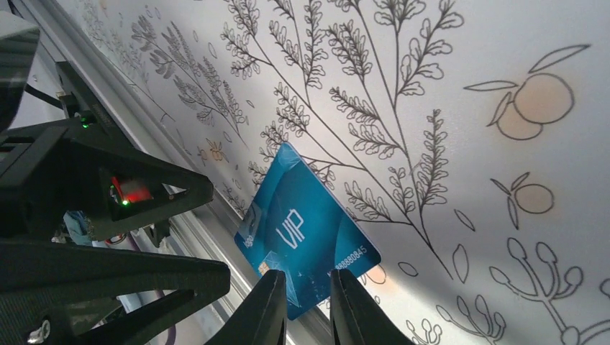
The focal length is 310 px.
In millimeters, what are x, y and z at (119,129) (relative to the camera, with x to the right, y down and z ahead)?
(-148, -36, 242)

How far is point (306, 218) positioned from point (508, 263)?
68 mm

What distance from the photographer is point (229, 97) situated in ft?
0.425

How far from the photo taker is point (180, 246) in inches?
9.26

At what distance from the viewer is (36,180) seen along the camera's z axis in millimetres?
126

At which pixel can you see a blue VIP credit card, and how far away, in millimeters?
[302, 215], 121 millimeters

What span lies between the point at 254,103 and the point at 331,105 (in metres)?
0.039

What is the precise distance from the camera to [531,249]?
0.068m

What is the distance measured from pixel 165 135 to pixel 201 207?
51 millimetres

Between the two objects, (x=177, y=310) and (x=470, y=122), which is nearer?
(x=470, y=122)

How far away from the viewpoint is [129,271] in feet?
0.349

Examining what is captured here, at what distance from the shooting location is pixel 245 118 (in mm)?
127

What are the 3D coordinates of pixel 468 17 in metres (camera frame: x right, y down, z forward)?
(0.032, -0.031, 0.061)

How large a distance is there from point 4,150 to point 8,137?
0.013 metres

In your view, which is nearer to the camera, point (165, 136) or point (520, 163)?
point (520, 163)

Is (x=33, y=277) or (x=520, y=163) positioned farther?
(x=33, y=277)

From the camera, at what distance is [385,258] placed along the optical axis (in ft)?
0.324

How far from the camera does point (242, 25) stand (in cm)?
10.8
